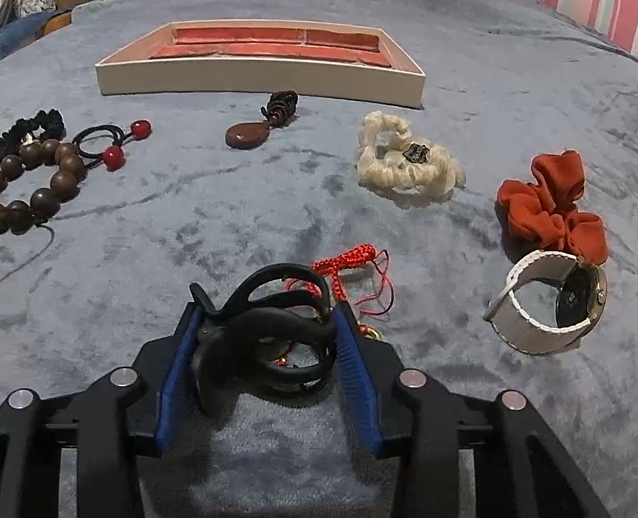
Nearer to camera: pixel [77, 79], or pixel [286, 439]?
pixel [286, 439]
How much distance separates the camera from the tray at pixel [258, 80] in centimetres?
30.1 cm
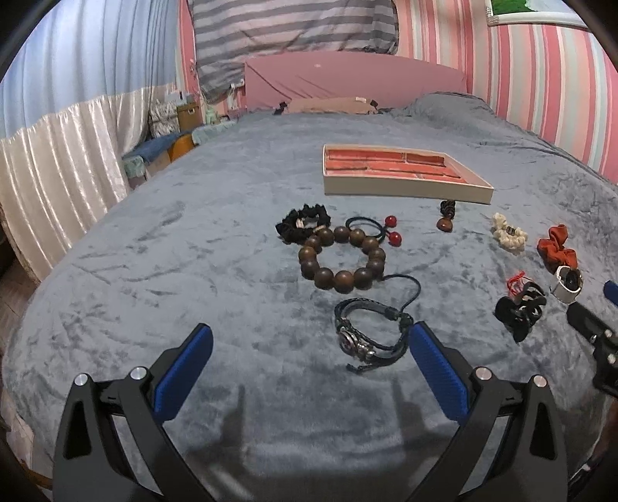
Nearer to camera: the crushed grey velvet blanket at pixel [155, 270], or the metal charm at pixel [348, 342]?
the metal charm
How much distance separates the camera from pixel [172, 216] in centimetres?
36.2 cm
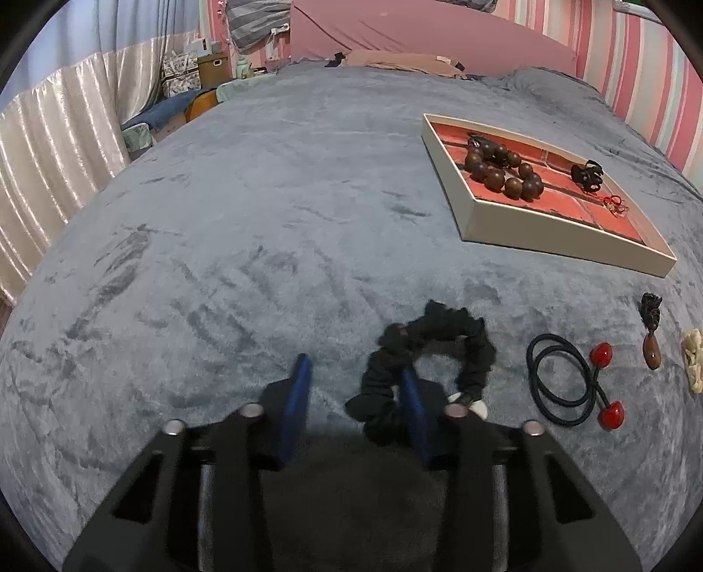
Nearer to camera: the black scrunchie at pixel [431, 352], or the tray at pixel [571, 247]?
the black scrunchie
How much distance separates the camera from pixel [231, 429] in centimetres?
6.5 cm
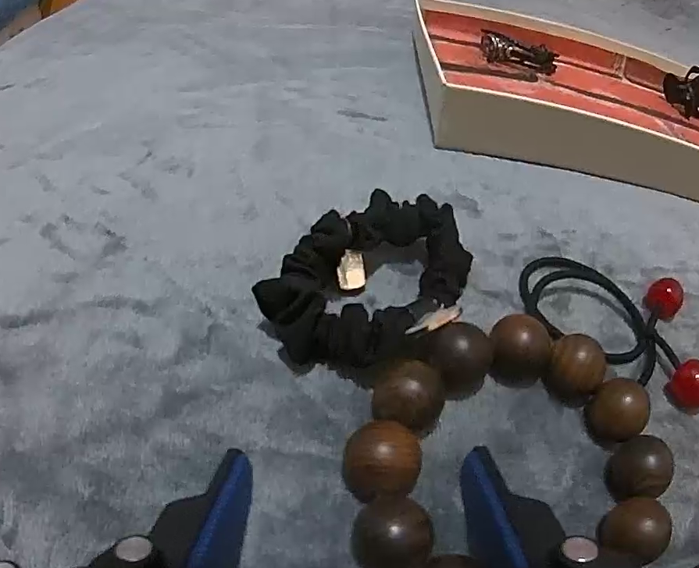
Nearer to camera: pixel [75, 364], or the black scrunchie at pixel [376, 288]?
pixel [75, 364]
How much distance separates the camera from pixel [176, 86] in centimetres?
28.0 cm
